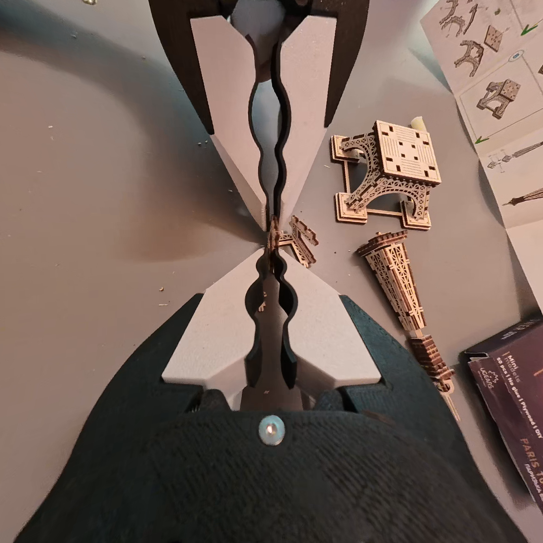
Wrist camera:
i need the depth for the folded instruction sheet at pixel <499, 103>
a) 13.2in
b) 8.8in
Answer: b) 8.8in
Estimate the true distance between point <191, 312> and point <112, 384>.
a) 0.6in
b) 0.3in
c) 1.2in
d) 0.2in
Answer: c) 1.2in
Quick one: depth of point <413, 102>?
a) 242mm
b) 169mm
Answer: a) 242mm
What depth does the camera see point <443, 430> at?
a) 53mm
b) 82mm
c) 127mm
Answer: a) 53mm
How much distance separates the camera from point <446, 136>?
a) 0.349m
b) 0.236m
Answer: b) 0.236m
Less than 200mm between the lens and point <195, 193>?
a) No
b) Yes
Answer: b) Yes
